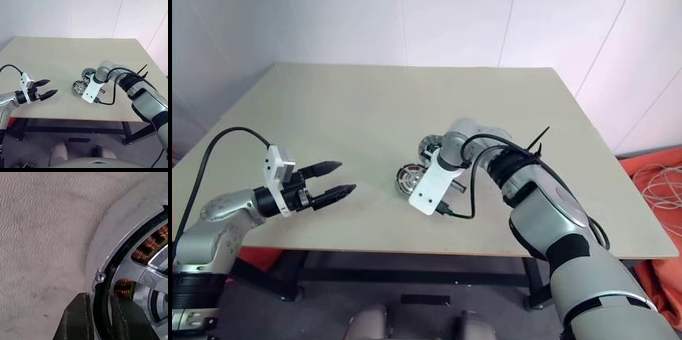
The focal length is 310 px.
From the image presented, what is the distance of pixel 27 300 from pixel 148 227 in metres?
0.069

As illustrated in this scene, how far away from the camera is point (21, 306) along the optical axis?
13.7cm

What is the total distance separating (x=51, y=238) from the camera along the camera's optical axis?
126 millimetres

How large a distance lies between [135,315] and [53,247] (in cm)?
5.6

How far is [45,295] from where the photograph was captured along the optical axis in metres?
0.138

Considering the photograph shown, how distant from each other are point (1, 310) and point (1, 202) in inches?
1.99

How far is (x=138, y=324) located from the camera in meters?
0.080

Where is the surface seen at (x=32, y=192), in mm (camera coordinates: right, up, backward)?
(-20, 24, -115)

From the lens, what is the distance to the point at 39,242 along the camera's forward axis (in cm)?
12.5

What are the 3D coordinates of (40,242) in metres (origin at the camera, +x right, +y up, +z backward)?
(-0.018, 0.006, -0.125)

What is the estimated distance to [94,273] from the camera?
0.099 m

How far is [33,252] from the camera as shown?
0.126m

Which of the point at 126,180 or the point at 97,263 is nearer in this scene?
the point at 97,263

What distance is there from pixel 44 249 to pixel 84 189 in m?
0.030

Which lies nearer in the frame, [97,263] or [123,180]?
[97,263]

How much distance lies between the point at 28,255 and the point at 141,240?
52 mm

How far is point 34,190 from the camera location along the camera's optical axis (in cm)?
11.5

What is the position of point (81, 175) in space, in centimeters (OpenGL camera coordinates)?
(-0.1, 3.1, -11.7)

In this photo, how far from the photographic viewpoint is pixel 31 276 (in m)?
0.131

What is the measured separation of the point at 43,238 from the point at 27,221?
0.033ft
